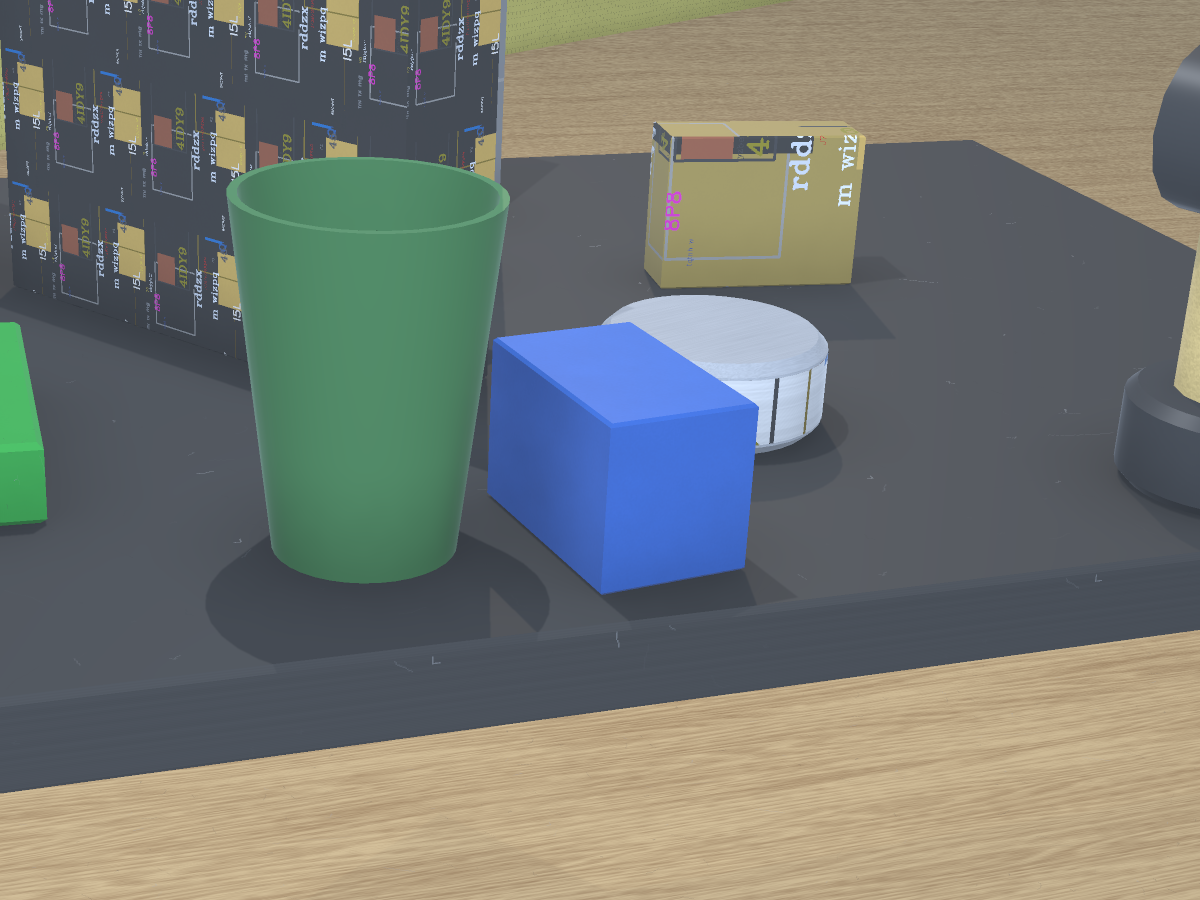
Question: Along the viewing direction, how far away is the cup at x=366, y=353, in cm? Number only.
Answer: 60.3

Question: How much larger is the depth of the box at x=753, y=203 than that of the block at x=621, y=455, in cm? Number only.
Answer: 29.7

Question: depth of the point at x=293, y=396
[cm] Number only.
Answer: 61.6

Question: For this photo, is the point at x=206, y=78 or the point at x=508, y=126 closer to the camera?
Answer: point at x=206, y=78

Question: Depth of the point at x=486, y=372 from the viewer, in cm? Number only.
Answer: 81.1

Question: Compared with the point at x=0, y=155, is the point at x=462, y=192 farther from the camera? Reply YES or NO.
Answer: NO

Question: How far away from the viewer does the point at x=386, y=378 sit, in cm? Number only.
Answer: 60.8

